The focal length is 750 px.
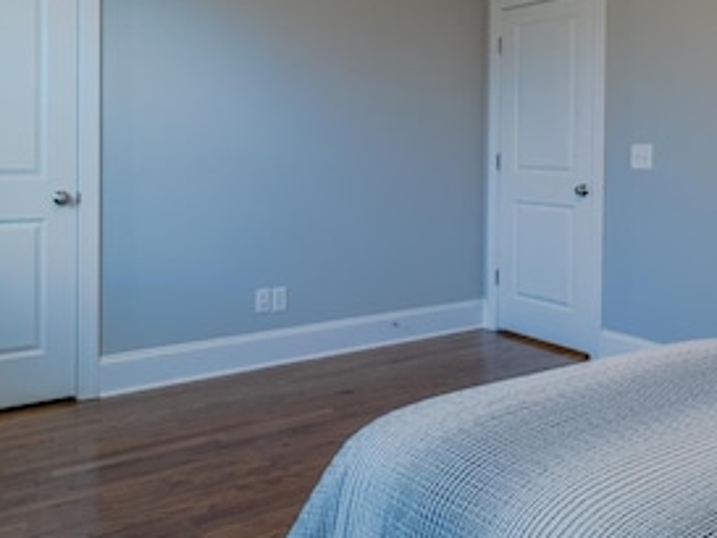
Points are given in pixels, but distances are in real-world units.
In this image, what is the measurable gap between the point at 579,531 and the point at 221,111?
3074mm

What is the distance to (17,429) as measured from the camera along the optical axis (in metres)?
3.22

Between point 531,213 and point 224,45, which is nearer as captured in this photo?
point 224,45

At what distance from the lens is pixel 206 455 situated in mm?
2928

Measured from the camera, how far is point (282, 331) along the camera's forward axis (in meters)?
4.04

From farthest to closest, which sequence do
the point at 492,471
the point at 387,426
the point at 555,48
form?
the point at 555,48
the point at 387,426
the point at 492,471

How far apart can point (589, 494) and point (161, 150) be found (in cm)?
292

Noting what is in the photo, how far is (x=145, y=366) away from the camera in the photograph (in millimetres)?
3672

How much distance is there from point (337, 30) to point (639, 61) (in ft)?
5.26

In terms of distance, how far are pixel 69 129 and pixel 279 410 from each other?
1539mm

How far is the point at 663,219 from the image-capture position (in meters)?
3.64

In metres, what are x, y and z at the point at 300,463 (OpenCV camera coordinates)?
(-0.20, 0.68, 2.85)

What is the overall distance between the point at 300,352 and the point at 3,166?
1720 millimetres

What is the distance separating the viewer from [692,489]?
1087 mm

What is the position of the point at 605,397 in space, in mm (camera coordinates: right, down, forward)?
(477, 239, 1466)

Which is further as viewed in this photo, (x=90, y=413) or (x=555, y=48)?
(x=555, y=48)

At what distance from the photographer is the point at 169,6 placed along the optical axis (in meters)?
3.49

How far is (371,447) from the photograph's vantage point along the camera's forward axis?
1382mm

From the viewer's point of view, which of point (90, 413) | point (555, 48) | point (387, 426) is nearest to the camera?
point (387, 426)

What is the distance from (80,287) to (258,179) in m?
0.99

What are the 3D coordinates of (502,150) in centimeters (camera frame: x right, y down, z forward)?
(89, -74, 452)

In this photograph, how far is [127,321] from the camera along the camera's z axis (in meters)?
3.60

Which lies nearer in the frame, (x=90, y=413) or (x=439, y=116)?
(x=90, y=413)
